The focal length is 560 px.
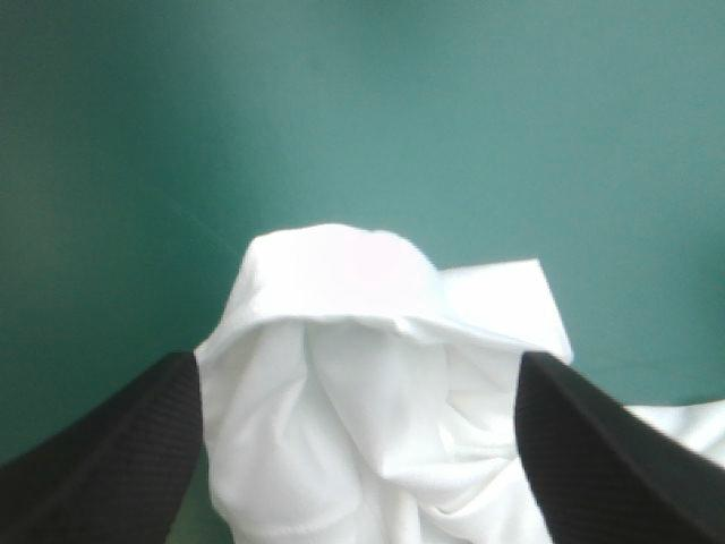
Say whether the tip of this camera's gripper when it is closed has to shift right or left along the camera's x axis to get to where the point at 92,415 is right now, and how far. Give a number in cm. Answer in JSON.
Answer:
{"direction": "left", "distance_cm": 4.4}

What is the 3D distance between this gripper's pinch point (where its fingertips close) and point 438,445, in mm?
157

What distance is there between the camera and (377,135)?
310 mm

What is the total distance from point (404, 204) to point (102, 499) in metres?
0.239

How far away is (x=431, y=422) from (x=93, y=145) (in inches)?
8.97

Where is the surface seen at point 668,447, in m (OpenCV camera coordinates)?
(0.044, 0.029, 0.081)

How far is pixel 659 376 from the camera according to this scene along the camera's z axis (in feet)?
0.931

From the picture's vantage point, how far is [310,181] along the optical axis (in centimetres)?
30.4

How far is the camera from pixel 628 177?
0.307 m

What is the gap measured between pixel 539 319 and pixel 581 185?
7.8 centimetres

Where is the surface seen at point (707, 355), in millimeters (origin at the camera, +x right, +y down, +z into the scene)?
(177, 56, 286)

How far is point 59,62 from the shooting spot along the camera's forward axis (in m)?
0.314

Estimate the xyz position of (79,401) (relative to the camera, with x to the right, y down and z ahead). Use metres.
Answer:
(-0.138, 0.078, 0.280)

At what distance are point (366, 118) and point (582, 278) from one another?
144 millimetres

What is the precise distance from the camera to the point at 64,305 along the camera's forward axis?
28.9cm

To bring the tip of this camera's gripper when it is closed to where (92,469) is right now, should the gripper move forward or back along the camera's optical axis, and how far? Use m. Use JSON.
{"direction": "back", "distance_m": 0.045}

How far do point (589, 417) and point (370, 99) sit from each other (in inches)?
9.90

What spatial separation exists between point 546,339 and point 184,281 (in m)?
0.188

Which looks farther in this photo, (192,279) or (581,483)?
(192,279)

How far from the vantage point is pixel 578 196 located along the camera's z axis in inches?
11.97

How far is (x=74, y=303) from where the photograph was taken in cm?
28.9

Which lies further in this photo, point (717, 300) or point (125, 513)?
point (717, 300)

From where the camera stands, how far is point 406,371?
25.6cm

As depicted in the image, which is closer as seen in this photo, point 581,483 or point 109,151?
point 581,483

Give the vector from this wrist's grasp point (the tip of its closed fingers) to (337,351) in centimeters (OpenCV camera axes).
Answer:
(-1.1, 1.7, 13.1)
